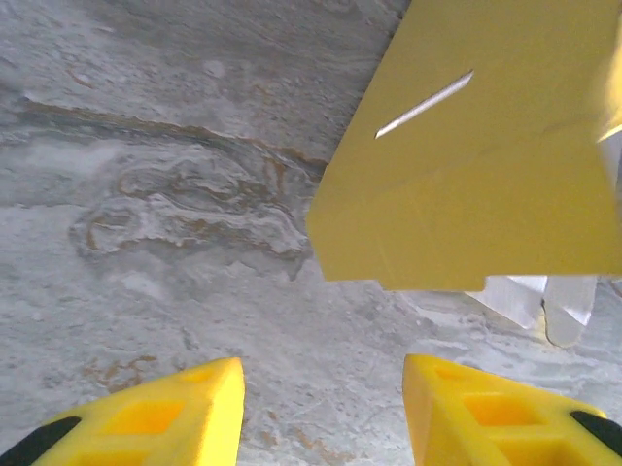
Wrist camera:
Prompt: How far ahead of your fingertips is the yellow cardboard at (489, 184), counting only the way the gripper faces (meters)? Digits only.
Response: 0.021

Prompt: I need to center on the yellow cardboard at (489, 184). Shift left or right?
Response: right

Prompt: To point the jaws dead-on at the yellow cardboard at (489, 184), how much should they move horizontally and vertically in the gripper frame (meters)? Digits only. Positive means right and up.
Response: [0.041, 0.042]

